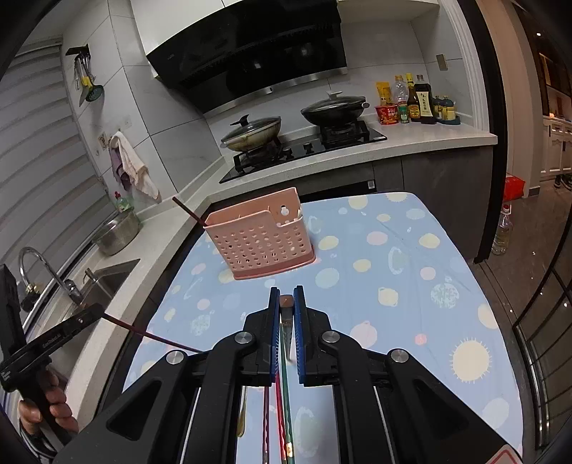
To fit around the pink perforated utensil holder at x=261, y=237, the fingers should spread 18 cm.
